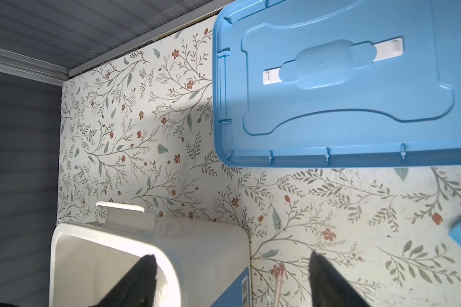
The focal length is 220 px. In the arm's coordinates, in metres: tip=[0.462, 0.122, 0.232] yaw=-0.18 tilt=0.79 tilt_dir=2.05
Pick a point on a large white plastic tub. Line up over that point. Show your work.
Large white plastic tub: pixel (201, 251)
Going straight down, the gripper lands at: (320, 202)
Gap right in the picture: about -0.096 m
Gap up in the picture: about -0.037 m
Picture right, in the arm's axes = (cos(yaw), sin(yaw)) = (cos(-0.18), sin(-0.18)) = (0.984, -0.179)
Picture up, in the arm's axes = (-sin(yaw), cos(yaw)) = (0.179, 0.984)
Move = gap right * picture right + gap up * picture up = -0.096 * (0.984, -0.179) + (-0.037) * (0.179, 0.984) = (-0.101, -0.019) m
Goal = tip + move = (0.462, 0.122) + (-0.101, -0.019) = (0.361, 0.103) m
Length of the move = sqrt((-0.101)^2 + (-0.019)^2) = 0.103 m
Already lined up (within 0.02 m)? 0.103 >= 0.02, so no
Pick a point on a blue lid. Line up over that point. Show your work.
Blue lid: pixel (375, 57)
Going straight down, the gripper lands at: (320, 202)
Gap right in the picture: about 0.072 m
Gap up in the picture: about 0.159 m
Picture right, in the arm's axes = (cos(yaw), sin(yaw)) = (cos(-0.18), sin(-0.18)) = (0.984, -0.179)
Picture up, in the arm's axes = (-sin(yaw), cos(yaw)) = (0.179, 0.984)
Move = gap right * picture right + gap up * picture up = 0.072 * (0.984, -0.179) + 0.159 * (0.179, 0.984) = (0.099, 0.144) m
Goal = tip + move = (0.462, 0.122) + (0.099, 0.144) = (0.561, 0.266) m
Length of the move = sqrt(0.099^2 + 0.144^2) = 0.175 m
Already lined up (within 0.02 m)? 0.175 >= 0.02, so no
